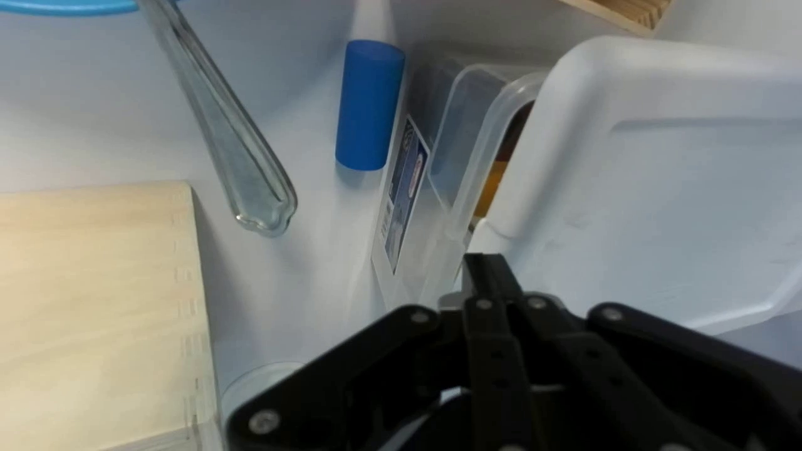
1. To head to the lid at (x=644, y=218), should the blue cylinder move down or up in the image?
down
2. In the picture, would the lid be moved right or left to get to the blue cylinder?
left
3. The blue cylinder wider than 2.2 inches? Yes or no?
no
